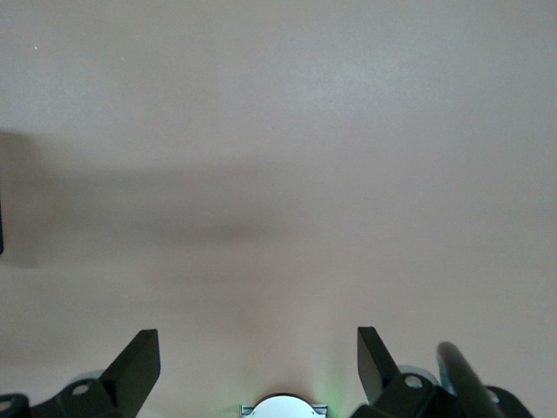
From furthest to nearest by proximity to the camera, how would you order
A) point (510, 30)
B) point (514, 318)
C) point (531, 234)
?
point (514, 318) > point (531, 234) > point (510, 30)

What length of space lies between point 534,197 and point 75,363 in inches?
37.59

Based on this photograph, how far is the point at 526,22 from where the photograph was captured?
517mm

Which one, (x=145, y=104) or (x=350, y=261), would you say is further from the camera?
(x=350, y=261)

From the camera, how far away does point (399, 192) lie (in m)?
0.592

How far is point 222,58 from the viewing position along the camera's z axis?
54.0 cm

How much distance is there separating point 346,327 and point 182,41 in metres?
0.595

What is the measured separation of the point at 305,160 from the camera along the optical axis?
580 mm

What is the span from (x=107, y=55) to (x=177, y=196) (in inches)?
9.97

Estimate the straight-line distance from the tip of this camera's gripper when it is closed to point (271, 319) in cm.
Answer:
52.5

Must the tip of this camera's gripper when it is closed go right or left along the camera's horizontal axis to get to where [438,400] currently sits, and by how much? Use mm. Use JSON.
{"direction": "right", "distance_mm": 59}

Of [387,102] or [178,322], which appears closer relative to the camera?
[387,102]

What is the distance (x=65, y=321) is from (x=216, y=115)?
0.518 meters

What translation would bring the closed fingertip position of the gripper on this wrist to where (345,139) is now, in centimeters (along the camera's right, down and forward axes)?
(12.1, -17.9, 40.6)

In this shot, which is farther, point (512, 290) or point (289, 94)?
point (512, 290)

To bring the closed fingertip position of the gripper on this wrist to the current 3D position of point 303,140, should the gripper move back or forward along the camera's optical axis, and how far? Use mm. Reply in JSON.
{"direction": "forward", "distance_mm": 408}

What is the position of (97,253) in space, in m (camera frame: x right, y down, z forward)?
(-0.347, 0.083, 0.635)

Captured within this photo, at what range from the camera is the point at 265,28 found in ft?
1.726

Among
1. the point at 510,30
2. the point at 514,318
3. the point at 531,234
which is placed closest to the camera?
the point at 510,30

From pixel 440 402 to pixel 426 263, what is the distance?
1.873ft

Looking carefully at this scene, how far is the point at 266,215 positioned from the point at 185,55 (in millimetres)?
297

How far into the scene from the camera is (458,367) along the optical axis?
4.94 inches

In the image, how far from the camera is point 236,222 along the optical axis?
612 mm

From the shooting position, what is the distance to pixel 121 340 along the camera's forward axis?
0.685 meters

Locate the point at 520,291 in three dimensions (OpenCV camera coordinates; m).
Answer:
(0.457, 0.155, 0.637)

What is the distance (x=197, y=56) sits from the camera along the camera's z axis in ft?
1.768

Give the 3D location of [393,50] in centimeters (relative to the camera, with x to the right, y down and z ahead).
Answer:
(18.0, -25.5, 53.1)
